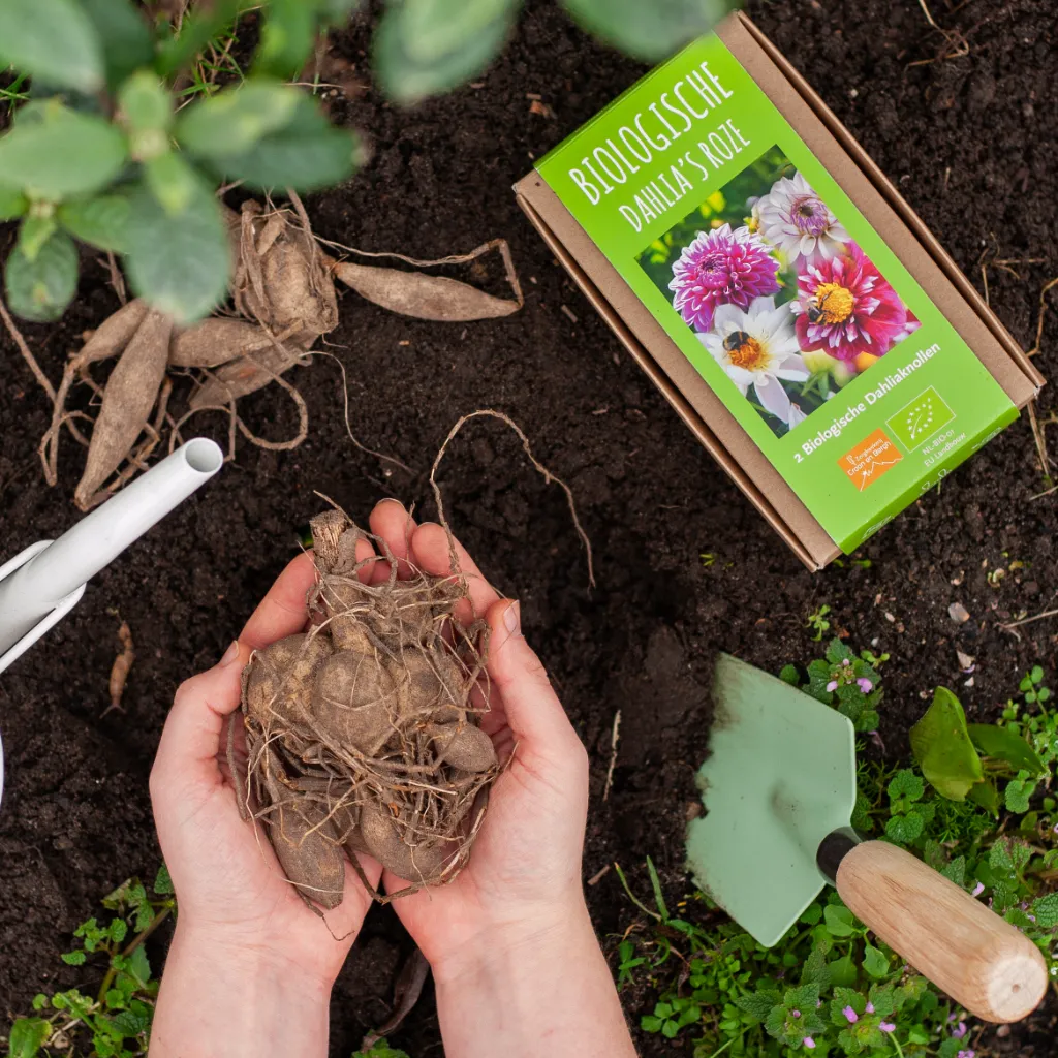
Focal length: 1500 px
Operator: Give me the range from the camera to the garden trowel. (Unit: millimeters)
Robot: 636 mm
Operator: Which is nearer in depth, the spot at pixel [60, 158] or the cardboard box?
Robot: the spot at pixel [60, 158]
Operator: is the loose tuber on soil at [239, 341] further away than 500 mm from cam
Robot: yes
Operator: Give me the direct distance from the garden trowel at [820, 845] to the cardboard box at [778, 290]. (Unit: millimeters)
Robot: 234 mm
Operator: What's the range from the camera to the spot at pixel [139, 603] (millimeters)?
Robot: 663 mm
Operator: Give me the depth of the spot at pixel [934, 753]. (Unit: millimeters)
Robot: 653 mm
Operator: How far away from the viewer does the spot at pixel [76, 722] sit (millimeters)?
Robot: 654 mm
